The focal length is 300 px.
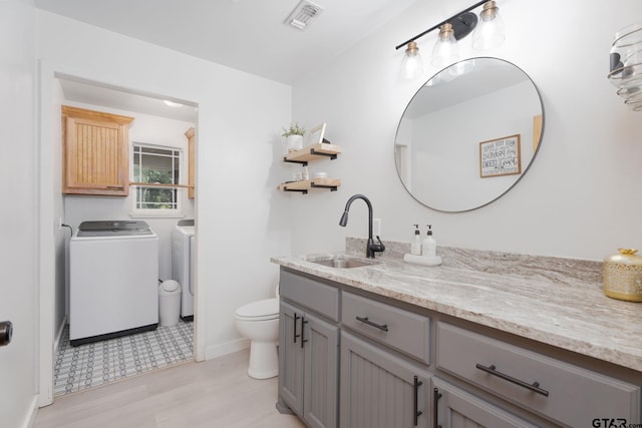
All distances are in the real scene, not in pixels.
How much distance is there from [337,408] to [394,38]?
2155 millimetres

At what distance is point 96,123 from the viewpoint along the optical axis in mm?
3322

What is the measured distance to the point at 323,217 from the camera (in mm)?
2553

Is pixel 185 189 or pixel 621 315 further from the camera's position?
pixel 185 189

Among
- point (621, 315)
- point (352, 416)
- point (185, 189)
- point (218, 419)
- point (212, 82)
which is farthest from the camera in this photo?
point (185, 189)

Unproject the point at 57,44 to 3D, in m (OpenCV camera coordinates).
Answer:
(-1.72, -1.11, 1.95)

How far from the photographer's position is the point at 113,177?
11.1 feet

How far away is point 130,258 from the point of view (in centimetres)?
288

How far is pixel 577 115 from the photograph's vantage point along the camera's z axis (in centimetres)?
120

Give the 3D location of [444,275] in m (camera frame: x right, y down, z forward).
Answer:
(0.58, 0.29, 1.39)

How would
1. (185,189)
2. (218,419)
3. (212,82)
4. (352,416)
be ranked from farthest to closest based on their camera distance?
(185,189) > (212,82) > (218,419) > (352,416)

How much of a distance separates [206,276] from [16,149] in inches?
57.0

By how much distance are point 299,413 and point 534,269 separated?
140 cm

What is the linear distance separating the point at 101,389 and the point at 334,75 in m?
2.88

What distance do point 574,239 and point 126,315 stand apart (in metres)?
3.43

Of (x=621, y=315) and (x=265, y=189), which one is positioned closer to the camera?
(x=621, y=315)

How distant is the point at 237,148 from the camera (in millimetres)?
2670

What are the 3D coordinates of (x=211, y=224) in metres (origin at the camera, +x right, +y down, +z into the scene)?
(-0.93, 0.09, 2.54)

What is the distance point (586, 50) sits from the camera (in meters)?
1.18

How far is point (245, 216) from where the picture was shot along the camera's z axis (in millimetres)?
2725

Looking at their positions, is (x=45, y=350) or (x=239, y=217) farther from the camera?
(x=239, y=217)

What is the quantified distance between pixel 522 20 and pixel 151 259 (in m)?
3.36

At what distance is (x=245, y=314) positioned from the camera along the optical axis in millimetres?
2188
